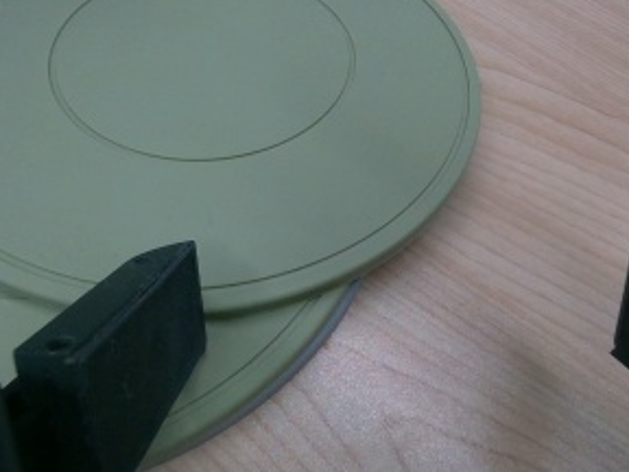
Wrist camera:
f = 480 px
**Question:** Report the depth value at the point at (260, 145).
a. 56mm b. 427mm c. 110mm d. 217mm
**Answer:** c. 110mm

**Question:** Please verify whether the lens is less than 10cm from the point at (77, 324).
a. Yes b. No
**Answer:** a. Yes

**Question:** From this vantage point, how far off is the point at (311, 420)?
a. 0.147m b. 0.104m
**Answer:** b. 0.104m

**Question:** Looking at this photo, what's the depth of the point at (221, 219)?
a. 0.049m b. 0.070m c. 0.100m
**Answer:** c. 0.100m

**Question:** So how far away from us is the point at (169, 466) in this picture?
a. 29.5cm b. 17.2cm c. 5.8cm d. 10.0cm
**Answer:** d. 10.0cm

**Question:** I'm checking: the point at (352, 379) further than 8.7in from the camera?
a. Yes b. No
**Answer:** b. No

